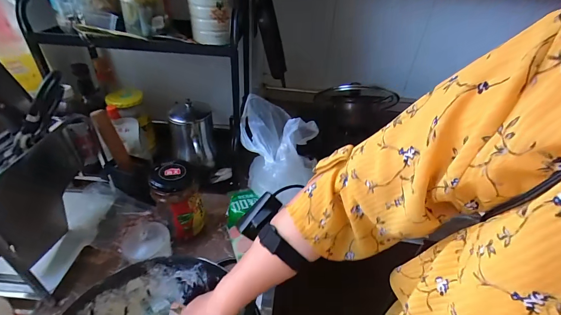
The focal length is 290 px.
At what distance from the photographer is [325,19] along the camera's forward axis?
0.799 meters

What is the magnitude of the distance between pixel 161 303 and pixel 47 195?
299 mm

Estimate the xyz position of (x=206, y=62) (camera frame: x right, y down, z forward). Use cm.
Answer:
(-14.6, -18.7, 56.4)

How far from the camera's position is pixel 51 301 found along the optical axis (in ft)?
1.555

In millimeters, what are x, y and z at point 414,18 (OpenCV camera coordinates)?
(418, -435, 898)

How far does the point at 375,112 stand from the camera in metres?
0.824

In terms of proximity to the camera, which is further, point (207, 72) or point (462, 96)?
point (207, 72)

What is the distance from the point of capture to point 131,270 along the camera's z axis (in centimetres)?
44.2

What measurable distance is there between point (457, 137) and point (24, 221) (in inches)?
26.74

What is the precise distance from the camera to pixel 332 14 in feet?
2.589

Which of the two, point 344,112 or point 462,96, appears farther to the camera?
point 344,112

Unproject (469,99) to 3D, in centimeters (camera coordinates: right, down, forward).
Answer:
(13.2, -4.1, 20.1)

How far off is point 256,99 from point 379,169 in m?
0.433

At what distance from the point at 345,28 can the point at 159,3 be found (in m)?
0.549

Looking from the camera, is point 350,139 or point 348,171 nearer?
point 348,171

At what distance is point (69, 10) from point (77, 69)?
0.398 feet

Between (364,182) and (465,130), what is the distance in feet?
0.351

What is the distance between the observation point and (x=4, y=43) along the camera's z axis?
0.596 meters

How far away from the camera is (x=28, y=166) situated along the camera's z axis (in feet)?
1.679

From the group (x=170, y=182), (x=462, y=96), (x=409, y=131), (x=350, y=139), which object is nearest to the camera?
(x=462, y=96)

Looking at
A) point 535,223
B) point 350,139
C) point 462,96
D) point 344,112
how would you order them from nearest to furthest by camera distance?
1. point 535,223
2. point 462,96
3. point 344,112
4. point 350,139

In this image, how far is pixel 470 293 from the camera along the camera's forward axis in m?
0.201

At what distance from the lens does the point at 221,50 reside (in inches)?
20.78
